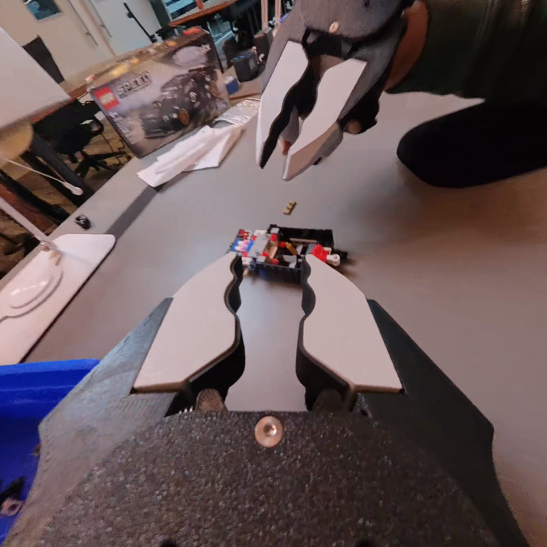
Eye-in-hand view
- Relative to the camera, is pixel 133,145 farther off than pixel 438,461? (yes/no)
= Yes.
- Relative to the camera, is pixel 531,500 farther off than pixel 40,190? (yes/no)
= No.
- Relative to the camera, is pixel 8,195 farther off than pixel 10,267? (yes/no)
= No.
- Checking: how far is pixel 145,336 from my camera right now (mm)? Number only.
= 75
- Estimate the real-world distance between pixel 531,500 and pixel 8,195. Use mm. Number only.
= 2347
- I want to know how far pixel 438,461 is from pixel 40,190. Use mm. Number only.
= 3882
